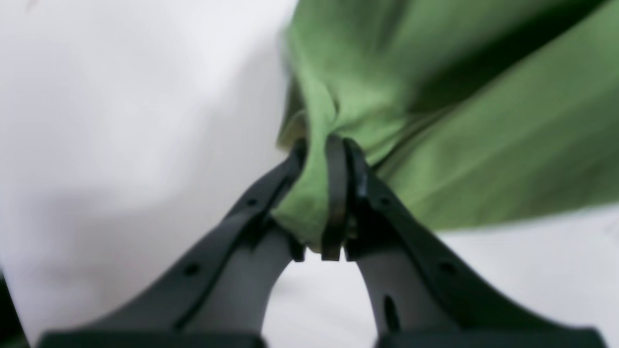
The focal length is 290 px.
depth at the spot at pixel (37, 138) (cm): 27.7
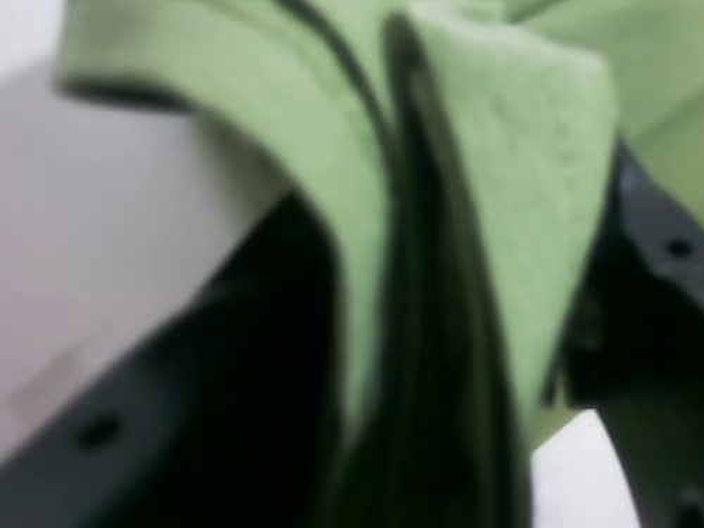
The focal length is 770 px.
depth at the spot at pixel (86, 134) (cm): 19.0
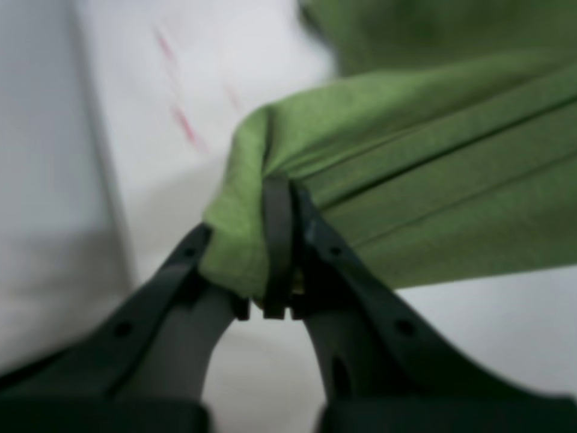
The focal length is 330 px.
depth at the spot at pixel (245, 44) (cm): 35.4
